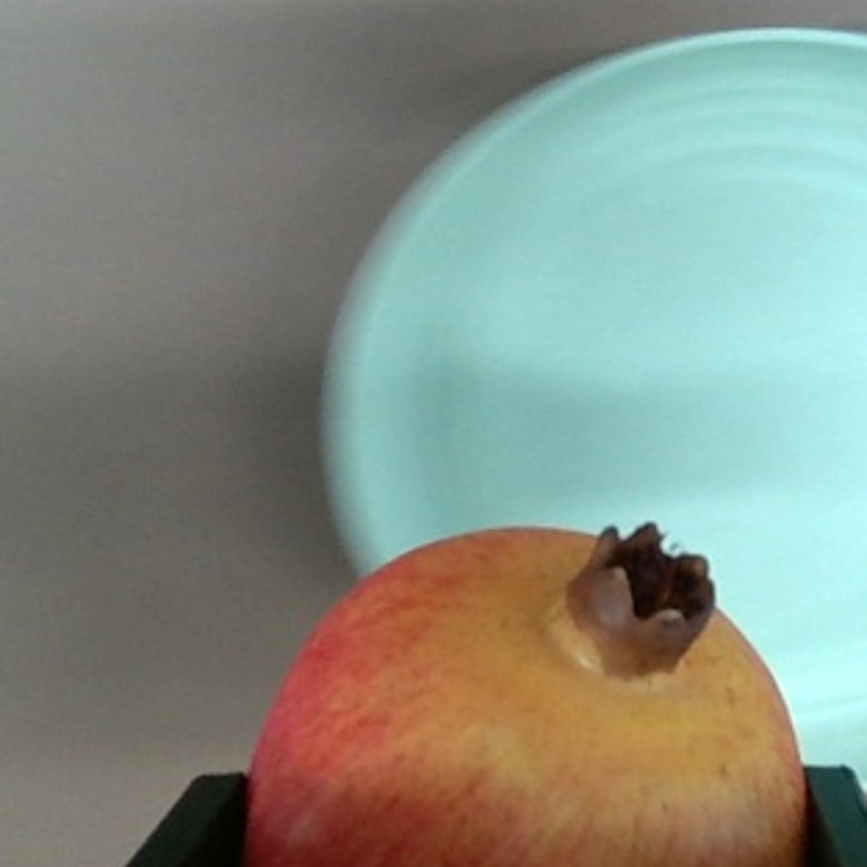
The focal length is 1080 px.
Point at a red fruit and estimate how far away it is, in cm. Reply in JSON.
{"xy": [524, 812], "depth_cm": 12.5}
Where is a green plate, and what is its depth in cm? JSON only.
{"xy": [807, 300], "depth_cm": 28.8}
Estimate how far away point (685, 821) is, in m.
0.127
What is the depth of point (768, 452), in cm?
30.6
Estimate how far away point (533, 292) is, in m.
0.292
